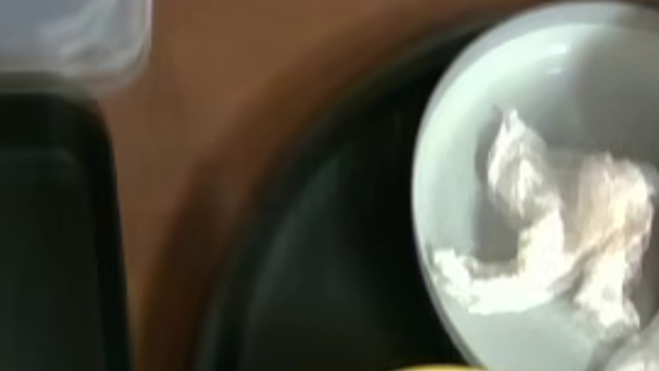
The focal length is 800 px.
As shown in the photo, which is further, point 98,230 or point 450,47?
point 450,47

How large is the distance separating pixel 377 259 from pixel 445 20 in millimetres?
116

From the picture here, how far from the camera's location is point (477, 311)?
29.2cm

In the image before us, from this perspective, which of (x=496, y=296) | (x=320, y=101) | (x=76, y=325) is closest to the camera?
(x=76, y=325)

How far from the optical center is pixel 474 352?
0.28 meters

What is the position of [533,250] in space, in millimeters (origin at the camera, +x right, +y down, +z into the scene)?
(79, 26, 309)

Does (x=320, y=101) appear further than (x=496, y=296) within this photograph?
Yes

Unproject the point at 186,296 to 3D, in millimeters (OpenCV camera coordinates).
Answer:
(-52, 41, 285)

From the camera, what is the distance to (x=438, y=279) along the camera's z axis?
0.930 feet

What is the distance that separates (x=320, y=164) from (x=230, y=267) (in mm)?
60

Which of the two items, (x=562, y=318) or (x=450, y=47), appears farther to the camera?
(x=450, y=47)

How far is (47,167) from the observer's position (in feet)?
0.94

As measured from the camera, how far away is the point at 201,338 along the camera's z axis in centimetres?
26.4

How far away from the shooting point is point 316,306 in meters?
0.29

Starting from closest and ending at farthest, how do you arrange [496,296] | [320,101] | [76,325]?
[76,325], [496,296], [320,101]

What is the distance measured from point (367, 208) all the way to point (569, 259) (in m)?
0.08

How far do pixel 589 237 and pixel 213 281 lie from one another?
14.9 cm

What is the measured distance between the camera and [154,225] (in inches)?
11.50

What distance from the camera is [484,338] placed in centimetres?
28.7

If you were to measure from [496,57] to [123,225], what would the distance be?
0.16m

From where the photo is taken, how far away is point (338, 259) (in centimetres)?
30.0

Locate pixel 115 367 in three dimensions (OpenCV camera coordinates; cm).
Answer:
(-7.3, 6.2, 26.3)

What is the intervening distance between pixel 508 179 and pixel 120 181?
0.15m
